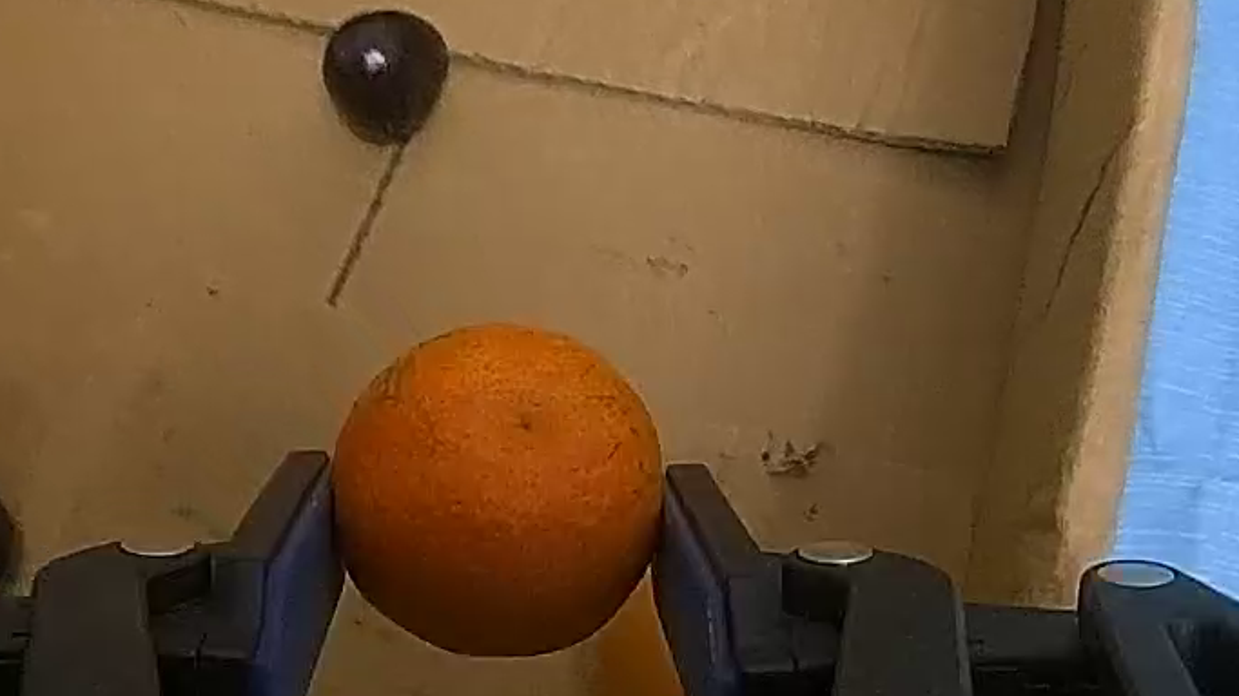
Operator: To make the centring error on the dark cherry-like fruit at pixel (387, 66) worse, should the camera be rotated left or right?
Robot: right
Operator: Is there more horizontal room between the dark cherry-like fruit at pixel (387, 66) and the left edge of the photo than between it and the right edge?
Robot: no
